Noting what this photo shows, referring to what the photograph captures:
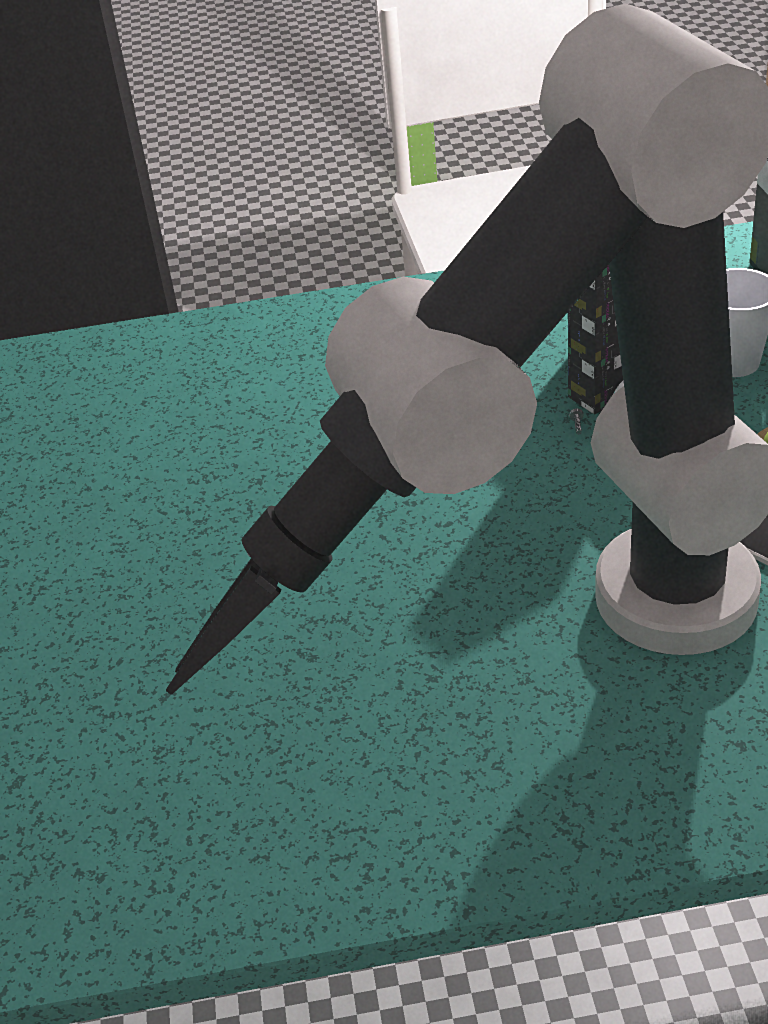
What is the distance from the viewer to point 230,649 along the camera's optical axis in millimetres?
1257

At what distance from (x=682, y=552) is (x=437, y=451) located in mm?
311

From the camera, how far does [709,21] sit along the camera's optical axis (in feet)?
14.14

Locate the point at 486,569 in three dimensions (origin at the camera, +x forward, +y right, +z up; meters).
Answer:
(1.305, 0.096, -0.054)

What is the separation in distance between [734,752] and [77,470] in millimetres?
737

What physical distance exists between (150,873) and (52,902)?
0.08 metres

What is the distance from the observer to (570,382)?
1477mm

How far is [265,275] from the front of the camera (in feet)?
11.19

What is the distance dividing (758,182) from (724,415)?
0.61 meters

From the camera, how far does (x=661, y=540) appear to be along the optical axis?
116.1 centimetres

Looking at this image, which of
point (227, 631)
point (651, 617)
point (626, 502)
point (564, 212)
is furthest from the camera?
point (626, 502)

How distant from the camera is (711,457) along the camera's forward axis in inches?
42.18

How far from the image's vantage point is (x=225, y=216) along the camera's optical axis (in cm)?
365.2

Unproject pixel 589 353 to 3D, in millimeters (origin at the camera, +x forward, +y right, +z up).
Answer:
(1424, 209, 161)

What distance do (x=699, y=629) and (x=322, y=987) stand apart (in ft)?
3.36

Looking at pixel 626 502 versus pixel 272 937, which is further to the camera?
pixel 626 502

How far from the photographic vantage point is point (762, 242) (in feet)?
5.28

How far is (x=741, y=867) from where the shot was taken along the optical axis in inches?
40.97

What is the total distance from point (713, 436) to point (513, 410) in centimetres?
21.1

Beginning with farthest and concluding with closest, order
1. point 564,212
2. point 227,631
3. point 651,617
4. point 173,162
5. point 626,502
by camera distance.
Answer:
1. point 173,162
2. point 626,502
3. point 651,617
4. point 227,631
5. point 564,212

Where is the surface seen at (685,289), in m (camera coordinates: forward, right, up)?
(0.982, 0.211, 0.156)

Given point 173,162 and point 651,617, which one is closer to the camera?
point 651,617
